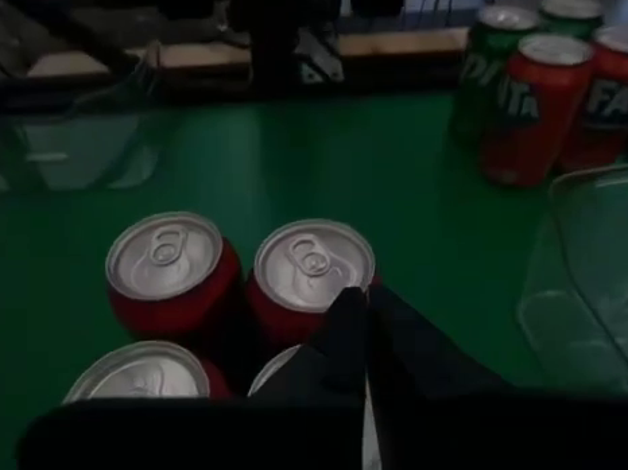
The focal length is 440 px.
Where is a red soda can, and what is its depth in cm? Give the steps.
Position in the image: (545, 84)
Endpoints: (506, 184), (562, 37)
Apparent size = √((562 - 506)² + (184 - 37)²) = 157 px
True size ≈ 12.4 cm
Distance = focal length × true size / apparent size = 440 × 12.4 / 157 = 34.8 cm
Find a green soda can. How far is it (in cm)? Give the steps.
Position in the image: (572, 12)
Endpoints: (541, 8), (602, 22)
Apparent size = √((602 - 541)² + (22 - 8)²) = 63 px
True size ≈ 5.2 cm
Distance = focal length × true size / apparent size = 440 × 5.2 / 63 = 36.3 cm
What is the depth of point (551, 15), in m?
0.381
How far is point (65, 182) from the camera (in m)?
0.441
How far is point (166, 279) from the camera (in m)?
0.194
